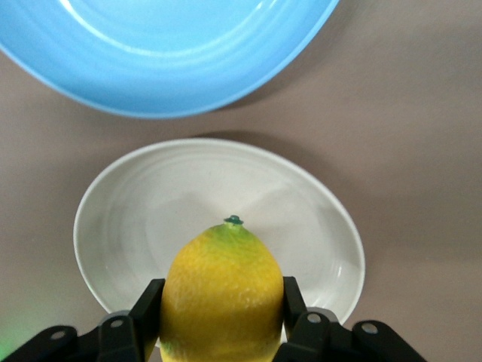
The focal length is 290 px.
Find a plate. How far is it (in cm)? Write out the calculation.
Position in the image: (169, 190)
Opposite edges: (75, 222), (358, 234)
Size in the image = √((358 - 75)² + (234 - 222)²) = 283 px
True size ≈ 17.8 cm
Depth = focal length · true size / size in the image = 290 · 17.8 / 283 = 18.2 cm
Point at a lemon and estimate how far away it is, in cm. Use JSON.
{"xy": [221, 303], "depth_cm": 12.2}
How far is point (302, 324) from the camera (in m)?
0.11
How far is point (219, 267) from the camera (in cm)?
13.2
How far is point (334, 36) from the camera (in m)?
0.15
